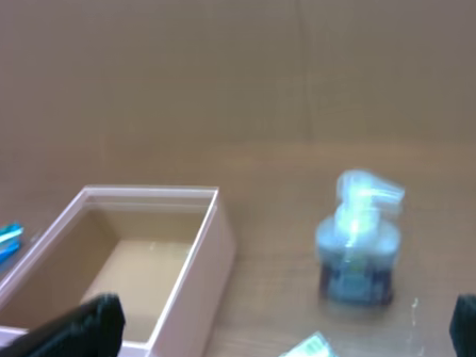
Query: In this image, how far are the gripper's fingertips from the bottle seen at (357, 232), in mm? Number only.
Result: 229
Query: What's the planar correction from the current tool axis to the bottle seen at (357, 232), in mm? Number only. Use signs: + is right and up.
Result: (67, -96)
